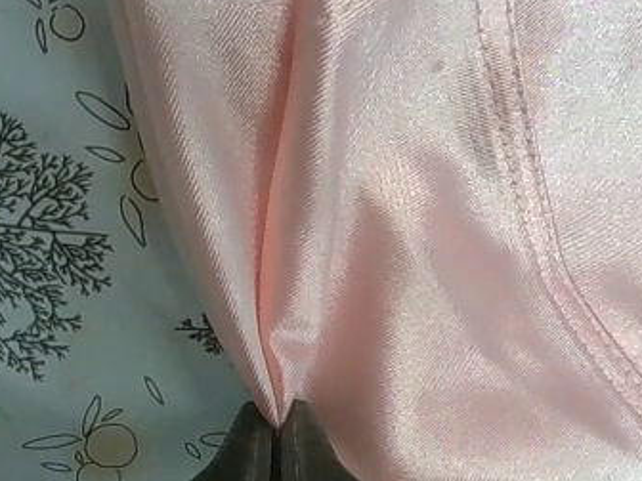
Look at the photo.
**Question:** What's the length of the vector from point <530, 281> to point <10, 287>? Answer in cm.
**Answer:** approx. 10.1 centimetres

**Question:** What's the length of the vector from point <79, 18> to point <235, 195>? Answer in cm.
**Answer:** approx. 3.8 centimetres

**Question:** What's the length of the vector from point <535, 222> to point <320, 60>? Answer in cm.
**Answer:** approx. 5.7 centimetres

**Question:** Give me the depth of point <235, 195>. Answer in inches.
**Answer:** approx. 5.2 inches

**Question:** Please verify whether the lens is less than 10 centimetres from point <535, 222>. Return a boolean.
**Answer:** false

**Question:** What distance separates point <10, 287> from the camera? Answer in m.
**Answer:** approx. 0.130 metres

